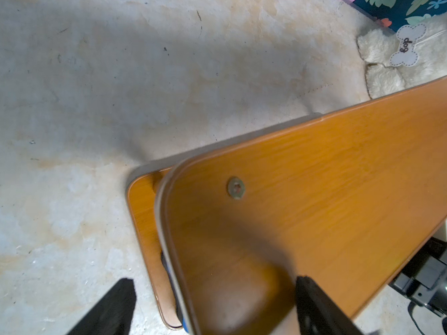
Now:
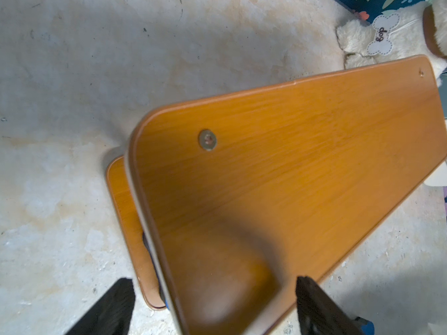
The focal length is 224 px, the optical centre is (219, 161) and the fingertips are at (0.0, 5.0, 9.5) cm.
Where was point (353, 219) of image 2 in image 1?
[380, 258]
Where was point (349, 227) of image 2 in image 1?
[377, 267]
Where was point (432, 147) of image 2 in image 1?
out of view
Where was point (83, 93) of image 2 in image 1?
[106, 114]
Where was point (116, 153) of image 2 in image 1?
[136, 172]
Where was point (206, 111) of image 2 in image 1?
[235, 158]
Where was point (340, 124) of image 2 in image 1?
[368, 158]
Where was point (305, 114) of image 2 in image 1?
[332, 150]
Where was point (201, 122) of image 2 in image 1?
[229, 170]
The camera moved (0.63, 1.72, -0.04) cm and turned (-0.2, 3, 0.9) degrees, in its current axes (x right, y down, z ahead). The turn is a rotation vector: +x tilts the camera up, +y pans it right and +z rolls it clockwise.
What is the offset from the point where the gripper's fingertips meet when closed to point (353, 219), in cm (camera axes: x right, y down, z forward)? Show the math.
Same point in image 1: (380, 258)
Lens distortion: small
Corrected for the turn = (380, 258) rotated by (0.2, -3, -0.9) degrees = (364, 251)
Shift in y = 251 − 219 = 32 px
Pixels from centre = 251 − 161 = 90 px
Depth = (focal length × move down − pixels from centre × move ahead) ÷ shift = (224 × 1.72 − 90 × (-0.04)) ÷ 32 = (385.28 − (-3.6)) ÷ 32 = 388.88 ÷ 32 = 12.2 cm
Right of the camera ≈ 7.3 cm
Down from the camera ≈ 3.0 cm
Offset = (right, down, depth) − fingertips = (7.3, 3.0, 12.2) − (0.0, 5.0, 9.5) = (7.3, -2.0, 2.7) cm
Between the fingers? no
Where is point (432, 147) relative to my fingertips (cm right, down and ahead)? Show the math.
Same point in image 1: out of view, so can't triangulate
Depth ≈ 20.4 cm
Right of the camera = (x − centre x) × depth ÷ focal length = (432 − 219) × 20.4 ÷ 224 = 19.4 cm
Down from the camera = (y − centre y) × depth ÷ focal length = (147 − 161) × 20.4 ÷ 224 = -1.3 cm
Offset = (right, down, depth) − fingertips = (19.4, -1.3, 20.4) − (0.0, 5.0, 9.5) = (19.4, -6.3, 10.9) cm
Between the fingers? no
